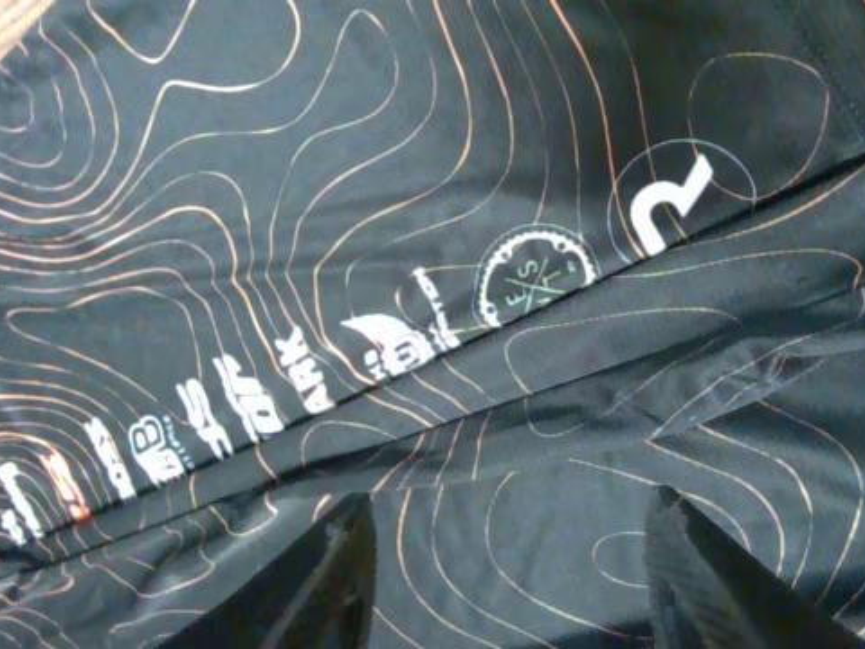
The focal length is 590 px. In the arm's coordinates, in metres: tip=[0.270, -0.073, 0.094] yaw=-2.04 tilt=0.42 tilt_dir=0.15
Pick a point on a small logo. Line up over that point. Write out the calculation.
Small logo: pixel (400, 352)
Spot straight below the gripper: (588, 398)
Offset right in the image: about -0.069 m
Offset up in the image: about 0.012 m
Image right, in the arm's axes = (cos(yaw), sin(yaw)) = (cos(-2.04), sin(-2.04)) = (-0.452, -0.892)
Image up, in the arm's axes = (-sin(yaw), cos(yaw)) = (0.892, -0.452)
Move = offset right * image right + offset up * image up = -0.069 * (-0.452, -0.892) + 0.012 * (0.892, -0.452) = (0.042, 0.056) m
Target = tip + move = (0.270, -0.073) + (0.042, 0.056) = (0.312, -0.017) m
Distance to move = sqrt(0.042^2 + 0.056^2) = 0.070 m
Lined up before moving (within 0.02 m)? 0.070 >= 0.02, so no
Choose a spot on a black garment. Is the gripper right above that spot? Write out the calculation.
Black garment: pixel (489, 262)
Spot straight below the gripper: (588, 398)
Offset right in the image: about -0.035 m
Offset up in the image: about 0.045 m
Image right, in the arm's axes = (cos(yaw), sin(yaw)) = (cos(-2.04), sin(-2.04)) = (-0.452, -0.892)
Image up, in the arm's axes = (-sin(yaw), cos(yaw)) = (0.892, -0.452)
Move = offset right * image right + offset up * image up = -0.035 * (-0.452, -0.892) + 0.045 * (0.892, -0.452) = (0.056, 0.011) m
Target = tip + move = (0.270, -0.073) + (0.056, 0.011) = (0.326, -0.062) m
Distance to move = sqrt(0.056^2 + 0.011^2) = 0.057 m
Lined up (within 0.02 m)? 0.057 >= 0.02, so no
